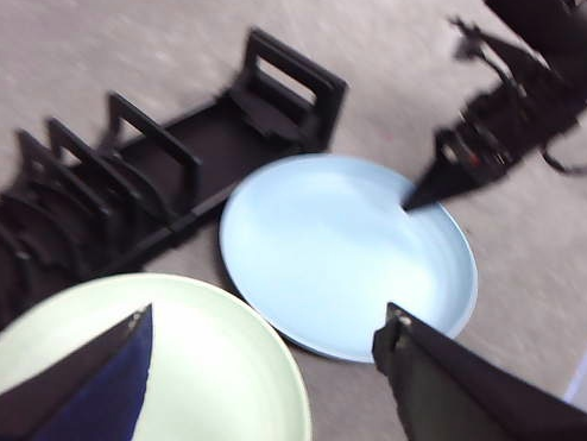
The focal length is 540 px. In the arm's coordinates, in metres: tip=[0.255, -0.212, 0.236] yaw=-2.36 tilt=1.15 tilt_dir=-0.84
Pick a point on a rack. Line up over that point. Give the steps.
Rack: pixel (119, 177)
Where the gripper would land: below the image
Offset right in the image: about -0.089 m
Offset up in the image: about 0.213 m
Image right, in the arm's axes = (cos(yaw), sin(yaw)) = (cos(-2.36), sin(-2.36)) = (-0.710, -0.704)
Image up, in the arm's axes = (-sin(yaw), cos(yaw)) = (0.704, -0.710)
Move = offset right * image right + offset up * image up = -0.089 * (-0.710, -0.704) + 0.213 * (0.704, -0.710) = (0.213, -0.089) m
New position = tip + move = (0.255, -0.212) + (0.213, -0.089) = (0.468, -0.301) m
Length of the move = sqrt(0.213^2 + (-0.089)^2) = 0.231 m
Lined up before the move (within 0.02 m)? 0.231 >= 0.02, so no
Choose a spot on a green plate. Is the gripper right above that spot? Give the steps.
Green plate: pixel (202, 404)
Where the gripper would land: below the image
Offset right in the image: about -0.018 m
Offset up in the image: about 0.084 m
Image right, in the arm's axes = (cos(yaw), sin(yaw)) = (cos(-2.36), sin(-2.36)) = (-0.710, -0.704)
Image up, in the arm's axes = (-sin(yaw), cos(yaw)) = (0.704, -0.710)
Move = offset right * image right + offset up * image up = -0.018 * (-0.710, -0.704) + 0.084 * (0.704, -0.710) = (0.072, -0.047) m
New position = tip + move = (0.255, -0.212) + (0.072, -0.047) = (0.327, -0.259) m
Length of the move = sqrt(0.072^2 + (-0.047)^2) = 0.086 m
Lined up (within 0.02 m)? 0.086 >= 0.02, so no
